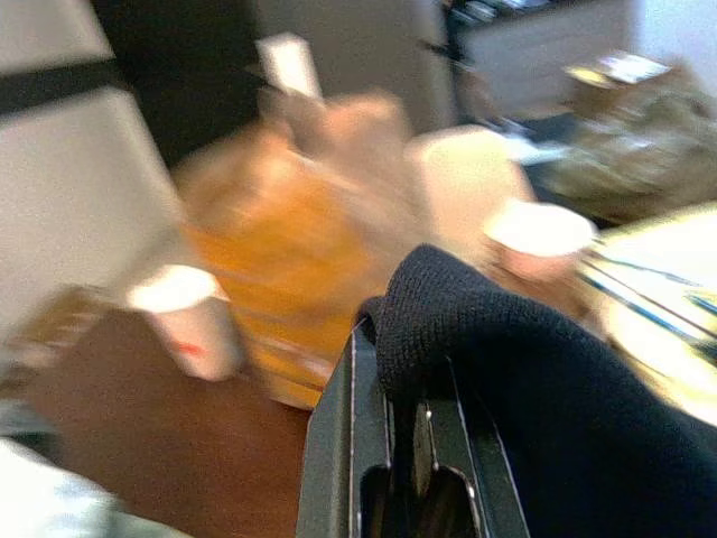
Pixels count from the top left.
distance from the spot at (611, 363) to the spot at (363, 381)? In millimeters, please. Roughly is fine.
40mm.

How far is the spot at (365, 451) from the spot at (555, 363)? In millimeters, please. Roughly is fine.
33mm.

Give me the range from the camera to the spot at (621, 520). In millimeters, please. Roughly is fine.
76mm.

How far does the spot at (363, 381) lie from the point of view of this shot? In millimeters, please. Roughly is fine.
76mm.

